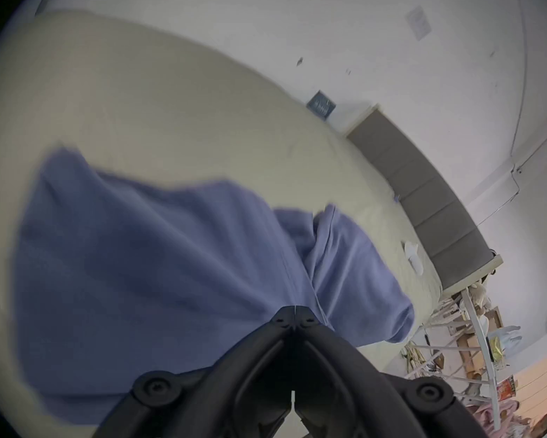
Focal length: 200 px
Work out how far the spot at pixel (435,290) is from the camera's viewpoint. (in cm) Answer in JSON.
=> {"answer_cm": 56.1}
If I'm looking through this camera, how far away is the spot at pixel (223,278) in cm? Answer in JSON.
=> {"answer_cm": 13.2}
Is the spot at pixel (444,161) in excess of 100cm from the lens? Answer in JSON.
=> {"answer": true}
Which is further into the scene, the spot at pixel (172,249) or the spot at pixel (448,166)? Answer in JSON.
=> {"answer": "spot at pixel (448,166)"}
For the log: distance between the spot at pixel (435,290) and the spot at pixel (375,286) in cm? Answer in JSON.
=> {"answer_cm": 66.9}
